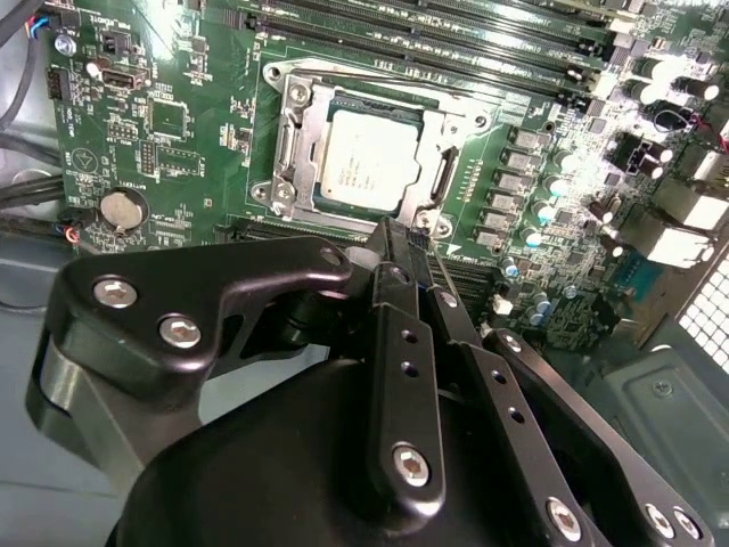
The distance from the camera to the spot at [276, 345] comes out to 107 mm.
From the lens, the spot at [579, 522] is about 66 mm away.
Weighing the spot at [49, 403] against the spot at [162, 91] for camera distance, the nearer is the spot at [49, 403].
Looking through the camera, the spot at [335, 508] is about 61 mm away.
